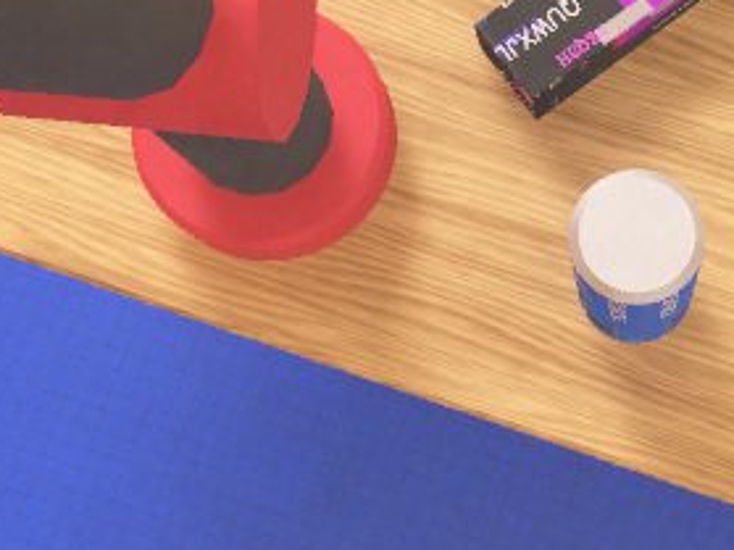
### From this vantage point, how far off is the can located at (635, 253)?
24 inches

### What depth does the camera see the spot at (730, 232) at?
29 inches

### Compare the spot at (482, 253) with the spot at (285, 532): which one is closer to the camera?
The spot at (482, 253)

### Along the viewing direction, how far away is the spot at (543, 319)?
29 inches

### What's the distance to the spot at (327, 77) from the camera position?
29 inches

